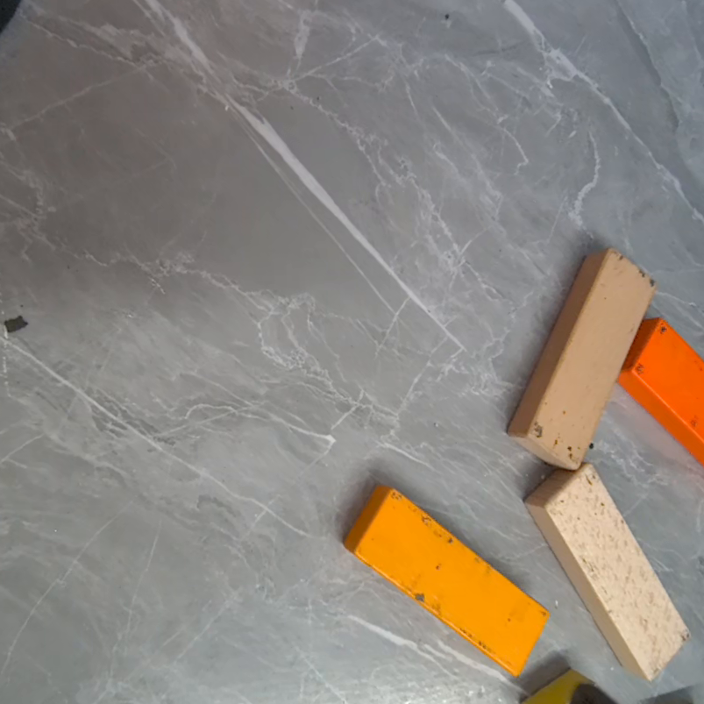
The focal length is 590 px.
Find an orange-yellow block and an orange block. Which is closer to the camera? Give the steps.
Orange-yellow block: pixel (396, 536), depth ≈ 22.4 cm
Orange block: pixel (671, 379), depth ≈ 25.9 cm
Depths: 22.4 < 25.9
Closer: orange-yellow block
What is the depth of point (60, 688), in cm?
20.5
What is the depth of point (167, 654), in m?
0.214
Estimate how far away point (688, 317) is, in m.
0.281
